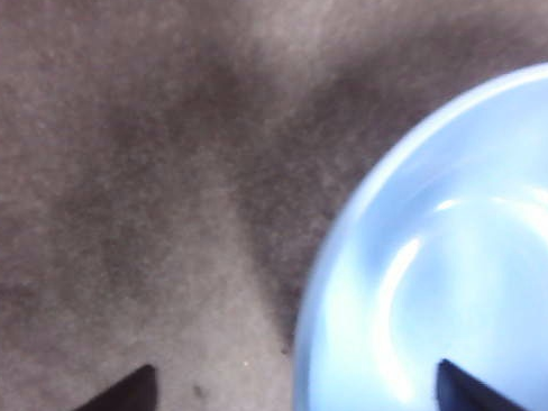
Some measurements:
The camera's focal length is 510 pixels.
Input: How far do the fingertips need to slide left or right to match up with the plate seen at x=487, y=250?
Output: 0.057 m right.
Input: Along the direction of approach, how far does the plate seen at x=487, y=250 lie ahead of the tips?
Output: About 0.042 m.
